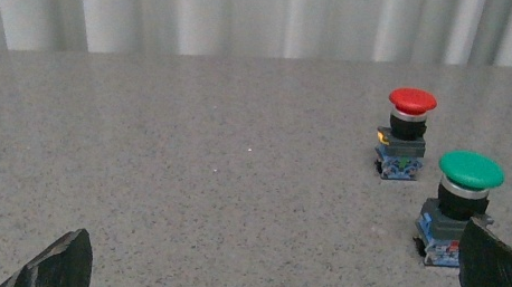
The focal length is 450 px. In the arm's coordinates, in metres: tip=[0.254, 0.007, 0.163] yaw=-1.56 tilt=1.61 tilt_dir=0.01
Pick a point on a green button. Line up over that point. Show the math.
Green button: at (471, 170)
Spot straight below the gripper: below the picture
Gap right in the picture ≈ 0.145 m
Gap up in the picture ≈ 0.153 m
Picture right, in the arm's axes = (cos(yaw), sin(yaw)) = (cos(-1.56), sin(-1.56)) = (0.011, -1.000)
Picture up, in the arm's axes = (-sin(yaw), cos(yaw)) = (1.000, 0.011)
Move = gap right · picture right + gap up · picture up = 0.145 · (0.011, -1.000) + 0.153 · (1.000, 0.011) = (0.155, -0.143) m
Target = tip + move = (0.254, 0.007) + (0.155, -0.143) = (0.409, -0.136) m
Distance to move = √(0.155² + (-0.143)²) = 0.211 m
Lined up before moving (within 0.02 m)? 0.211 ≥ 0.02, so no
